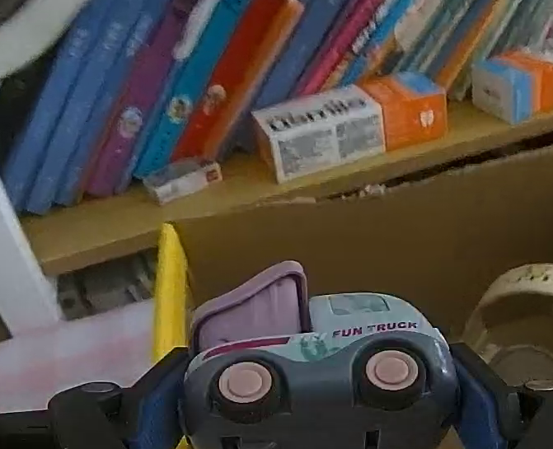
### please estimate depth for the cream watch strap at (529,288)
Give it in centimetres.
approximately 25.6 centimetres

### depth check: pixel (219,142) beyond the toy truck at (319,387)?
yes

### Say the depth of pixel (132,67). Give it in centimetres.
approximately 44.2 centimetres

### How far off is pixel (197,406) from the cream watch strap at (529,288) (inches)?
approximately 7.4 inches

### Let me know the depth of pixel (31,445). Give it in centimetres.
approximately 8.7 centimetres

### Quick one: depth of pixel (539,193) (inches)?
approximately 11.5 inches

